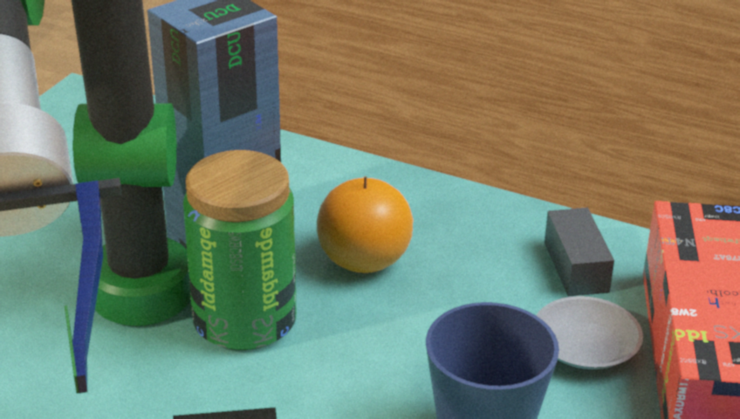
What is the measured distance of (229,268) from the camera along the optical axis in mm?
917

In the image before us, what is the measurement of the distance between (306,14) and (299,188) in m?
0.476

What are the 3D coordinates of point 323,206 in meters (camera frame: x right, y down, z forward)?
(-0.036, -0.002, 1.023)

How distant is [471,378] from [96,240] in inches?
12.38

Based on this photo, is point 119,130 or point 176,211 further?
point 176,211

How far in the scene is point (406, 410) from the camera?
3.009ft

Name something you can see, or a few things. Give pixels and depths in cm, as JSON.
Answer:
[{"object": "jar", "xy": [241, 249], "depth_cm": 90.7}]

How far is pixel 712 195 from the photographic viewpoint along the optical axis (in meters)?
1.450

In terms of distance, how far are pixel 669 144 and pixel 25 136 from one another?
2.932 feet

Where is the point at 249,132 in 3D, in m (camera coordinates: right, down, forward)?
(-0.089, -0.057, 0.990)

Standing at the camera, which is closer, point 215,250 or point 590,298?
point 215,250

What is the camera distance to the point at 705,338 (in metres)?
0.876

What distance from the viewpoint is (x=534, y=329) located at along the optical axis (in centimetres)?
87.3

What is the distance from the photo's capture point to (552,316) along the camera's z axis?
0.986 meters

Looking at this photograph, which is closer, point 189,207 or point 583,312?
point 189,207

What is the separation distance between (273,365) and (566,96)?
0.631m

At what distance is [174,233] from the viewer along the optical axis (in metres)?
1.062

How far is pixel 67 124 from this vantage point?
121.8cm
